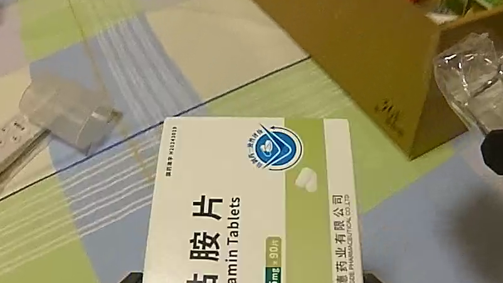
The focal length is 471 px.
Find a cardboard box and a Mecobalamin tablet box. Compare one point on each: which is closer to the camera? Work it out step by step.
Cardboard box: pixel (395, 19), depth ≈ 30.1 cm
Mecobalamin tablet box: pixel (256, 258), depth ≈ 14.3 cm
Depths: 14.3 < 30.1
Answer: Mecobalamin tablet box
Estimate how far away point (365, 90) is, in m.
0.38
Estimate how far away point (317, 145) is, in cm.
16.3
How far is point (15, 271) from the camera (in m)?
0.32
